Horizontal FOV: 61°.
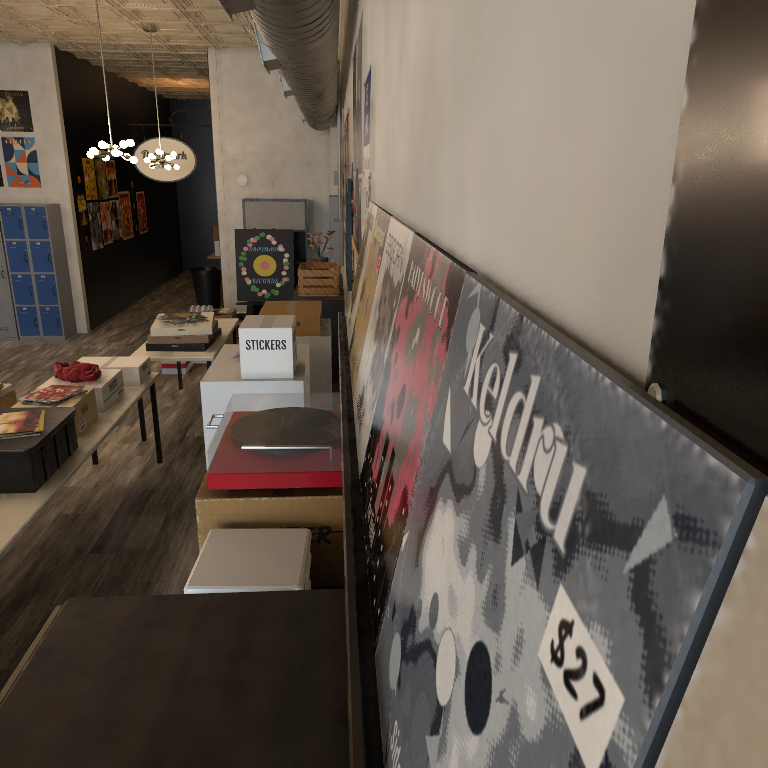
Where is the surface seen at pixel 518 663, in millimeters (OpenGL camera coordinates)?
(49, -103, -240)

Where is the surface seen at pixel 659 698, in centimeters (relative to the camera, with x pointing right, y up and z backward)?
(6.5, -7.5, -15.5)

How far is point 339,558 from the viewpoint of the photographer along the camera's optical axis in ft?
4.632

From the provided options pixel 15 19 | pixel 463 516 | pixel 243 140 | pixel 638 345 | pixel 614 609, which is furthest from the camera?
pixel 243 140

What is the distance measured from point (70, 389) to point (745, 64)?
166.76 inches

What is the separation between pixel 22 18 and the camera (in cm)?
681.9

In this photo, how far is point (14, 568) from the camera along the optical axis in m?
3.812

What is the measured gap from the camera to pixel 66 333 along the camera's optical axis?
900.6 cm

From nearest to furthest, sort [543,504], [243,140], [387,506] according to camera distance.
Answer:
[543,504] → [387,506] → [243,140]

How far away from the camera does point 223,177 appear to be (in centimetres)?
889.5

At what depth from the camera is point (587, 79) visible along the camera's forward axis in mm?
248

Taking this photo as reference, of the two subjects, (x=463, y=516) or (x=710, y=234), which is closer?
(x=710, y=234)

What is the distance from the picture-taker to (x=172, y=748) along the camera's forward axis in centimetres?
50.0

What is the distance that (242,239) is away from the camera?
8349mm

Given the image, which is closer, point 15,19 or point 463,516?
point 463,516

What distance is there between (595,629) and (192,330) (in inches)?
221.84

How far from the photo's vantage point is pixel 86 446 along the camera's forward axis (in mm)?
3671

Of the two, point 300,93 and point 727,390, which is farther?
point 300,93

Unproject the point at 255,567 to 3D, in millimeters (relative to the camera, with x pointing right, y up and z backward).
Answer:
(-237, -339, -1205)

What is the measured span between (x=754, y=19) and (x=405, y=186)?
0.764 metres

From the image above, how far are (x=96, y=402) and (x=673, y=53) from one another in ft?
14.506

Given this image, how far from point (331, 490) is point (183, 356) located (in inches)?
171.10

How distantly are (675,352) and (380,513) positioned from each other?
0.463 metres
